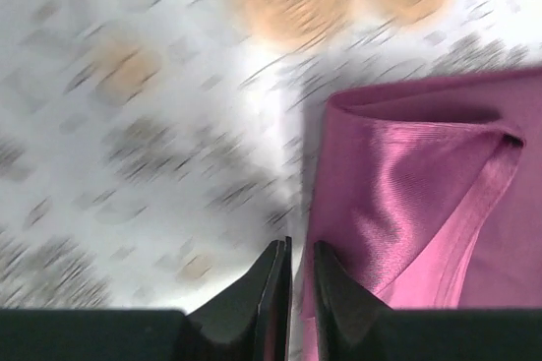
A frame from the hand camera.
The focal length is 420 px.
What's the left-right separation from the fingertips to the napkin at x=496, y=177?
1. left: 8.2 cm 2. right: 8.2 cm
2. right: 8.2 cm
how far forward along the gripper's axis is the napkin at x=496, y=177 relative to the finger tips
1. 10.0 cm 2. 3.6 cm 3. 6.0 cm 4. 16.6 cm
2. 3.6 cm
